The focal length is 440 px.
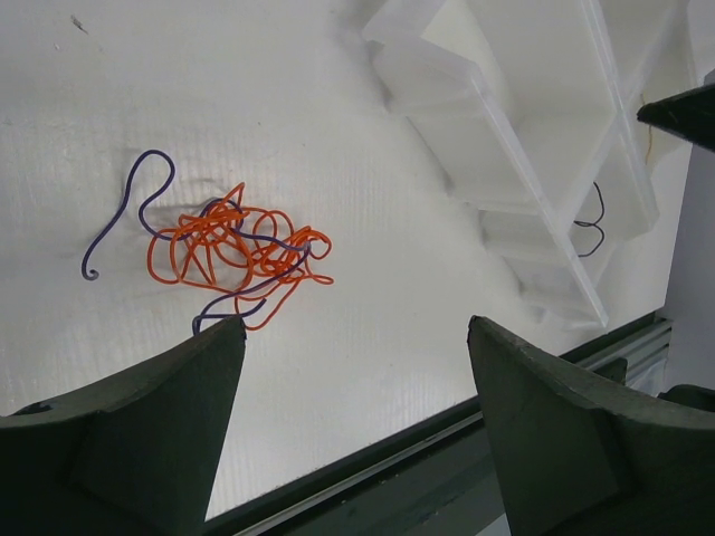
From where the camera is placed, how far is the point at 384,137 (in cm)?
29.5

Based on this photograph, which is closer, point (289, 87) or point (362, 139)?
point (289, 87)

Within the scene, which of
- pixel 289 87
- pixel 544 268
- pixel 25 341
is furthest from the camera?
pixel 544 268

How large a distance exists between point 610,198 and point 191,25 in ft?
1.228

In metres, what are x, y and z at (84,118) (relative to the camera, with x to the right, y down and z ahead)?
(-0.121, -0.068, 0.190)

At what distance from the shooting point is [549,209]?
295 millimetres

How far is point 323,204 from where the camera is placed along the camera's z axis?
0.276 meters

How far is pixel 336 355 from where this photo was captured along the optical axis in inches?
12.08

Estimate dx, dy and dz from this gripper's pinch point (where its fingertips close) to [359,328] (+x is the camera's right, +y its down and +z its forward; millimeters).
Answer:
(1, 21, 166)

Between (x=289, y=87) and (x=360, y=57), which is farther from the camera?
(x=360, y=57)

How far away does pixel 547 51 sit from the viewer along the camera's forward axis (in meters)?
0.314

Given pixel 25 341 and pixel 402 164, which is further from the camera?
pixel 402 164

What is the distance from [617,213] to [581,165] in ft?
0.435

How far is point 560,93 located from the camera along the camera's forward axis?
0.337m

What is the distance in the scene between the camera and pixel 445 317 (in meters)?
0.374

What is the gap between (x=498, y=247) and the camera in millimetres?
381

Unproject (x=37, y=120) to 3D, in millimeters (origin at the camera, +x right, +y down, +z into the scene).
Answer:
(-134, -64, 180)

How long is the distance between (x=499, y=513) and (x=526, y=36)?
1.572 feet

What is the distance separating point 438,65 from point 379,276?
0.143 meters

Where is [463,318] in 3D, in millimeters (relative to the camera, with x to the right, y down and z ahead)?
(91, 39, 390)

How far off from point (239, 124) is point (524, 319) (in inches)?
13.71

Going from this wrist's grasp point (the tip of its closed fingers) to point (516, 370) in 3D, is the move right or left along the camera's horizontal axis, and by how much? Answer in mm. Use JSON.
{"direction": "right", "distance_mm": 39}

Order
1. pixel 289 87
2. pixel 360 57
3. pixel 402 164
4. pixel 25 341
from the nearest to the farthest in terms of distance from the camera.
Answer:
pixel 25 341, pixel 289 87, pixel 360 57, pixel 402 164

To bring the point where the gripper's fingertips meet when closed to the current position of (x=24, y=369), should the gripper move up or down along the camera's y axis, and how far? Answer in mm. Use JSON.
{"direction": "down", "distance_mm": 25}

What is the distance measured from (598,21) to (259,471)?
0.371 m

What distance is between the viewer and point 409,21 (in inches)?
9.52

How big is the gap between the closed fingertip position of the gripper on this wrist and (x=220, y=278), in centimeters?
12.1
